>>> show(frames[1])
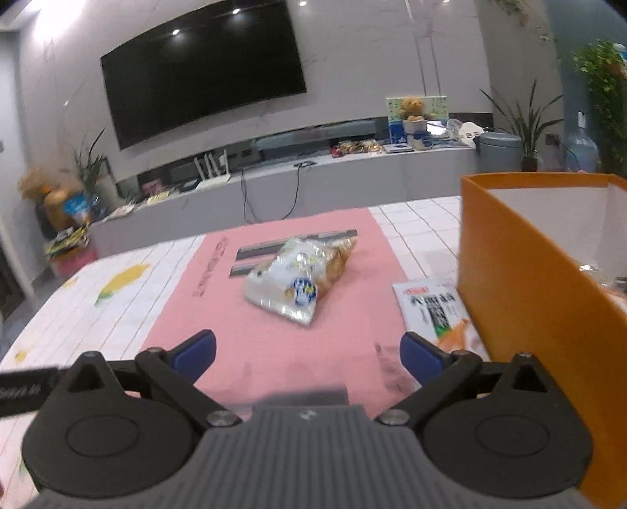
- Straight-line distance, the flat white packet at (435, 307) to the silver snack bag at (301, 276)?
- The distance is about 12.6 centimeters.
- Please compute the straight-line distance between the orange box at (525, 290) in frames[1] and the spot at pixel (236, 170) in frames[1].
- 164.6 centimeters or so.
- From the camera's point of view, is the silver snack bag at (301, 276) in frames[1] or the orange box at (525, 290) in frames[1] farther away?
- The silver snack bag.
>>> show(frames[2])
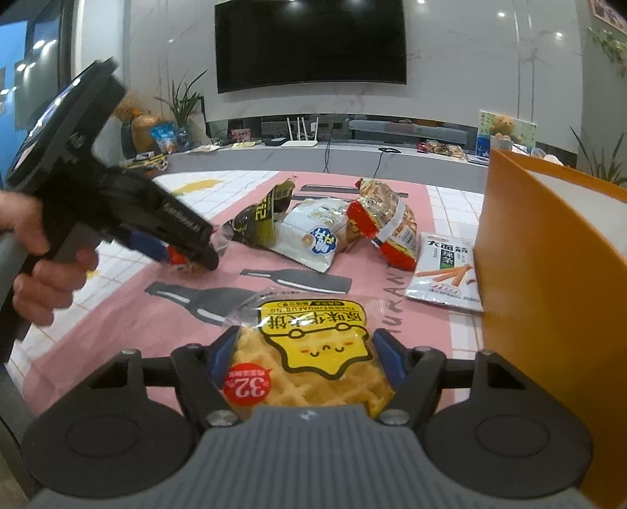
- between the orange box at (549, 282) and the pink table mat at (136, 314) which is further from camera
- The pink table mat is further.
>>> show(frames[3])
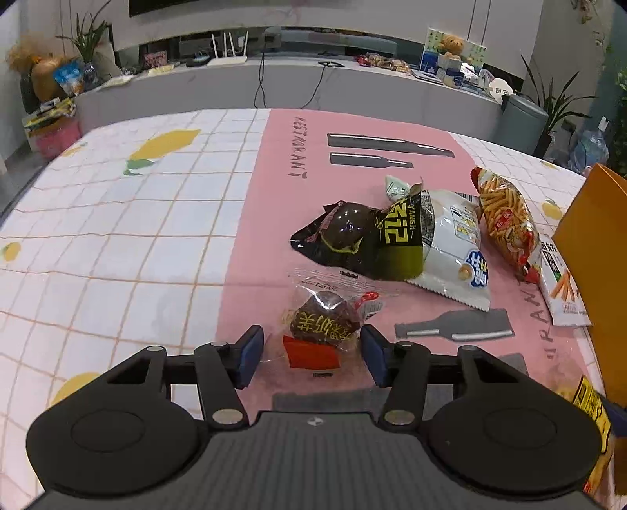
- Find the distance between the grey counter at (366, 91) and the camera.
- It's about 119.4 centimeters away.
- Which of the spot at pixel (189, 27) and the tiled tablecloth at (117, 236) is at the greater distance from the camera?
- The spot at pixel (189, 27) is deeper.
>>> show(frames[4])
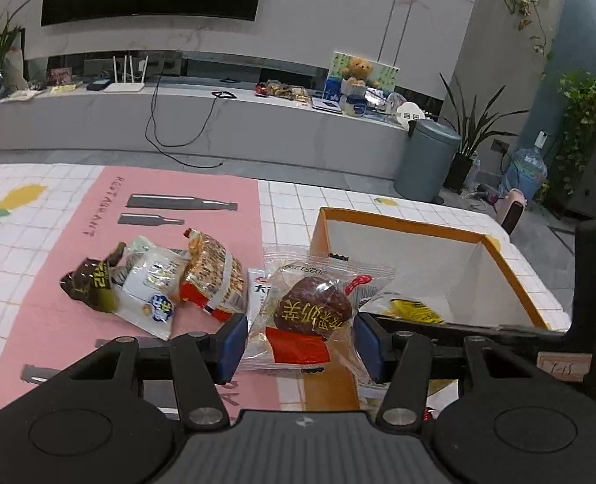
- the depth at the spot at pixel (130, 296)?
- 28.8 centimeters from the camera.
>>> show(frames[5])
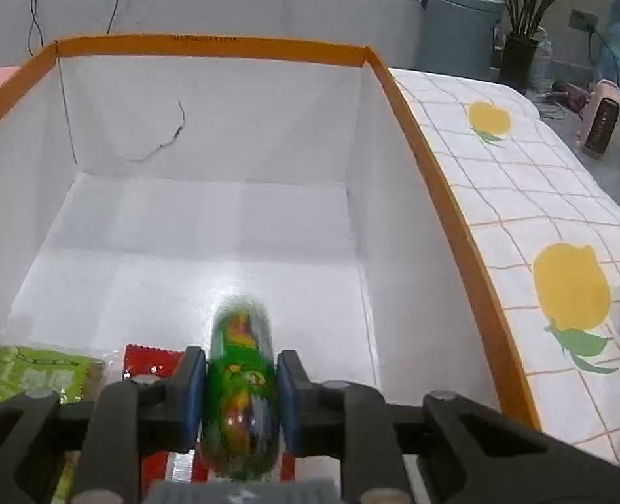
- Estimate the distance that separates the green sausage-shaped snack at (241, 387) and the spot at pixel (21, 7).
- I get 160.9 centimeters.
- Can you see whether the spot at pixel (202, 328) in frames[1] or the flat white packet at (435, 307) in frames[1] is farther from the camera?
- The spot at pixel (202, 328) in frames[1] is the more distant one.
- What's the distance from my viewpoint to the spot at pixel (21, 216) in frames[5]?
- It's about 24.7 centimeters away.
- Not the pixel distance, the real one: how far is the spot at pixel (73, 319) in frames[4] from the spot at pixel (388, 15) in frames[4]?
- 181.6 centimeters or so.
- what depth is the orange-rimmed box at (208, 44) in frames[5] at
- Its depth is about 28.0 centimeters.
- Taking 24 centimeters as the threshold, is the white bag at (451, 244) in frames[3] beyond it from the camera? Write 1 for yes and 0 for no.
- 0
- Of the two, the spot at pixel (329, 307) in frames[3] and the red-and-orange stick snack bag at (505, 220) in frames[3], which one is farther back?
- The red-and-orange stick snack bag at (505, 220) in frames[3] is further.
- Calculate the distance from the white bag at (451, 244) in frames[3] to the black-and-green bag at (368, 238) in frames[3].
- I'd say 5.9 centimeters.
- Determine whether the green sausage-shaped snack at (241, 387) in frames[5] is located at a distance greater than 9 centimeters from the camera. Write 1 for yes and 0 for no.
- 1
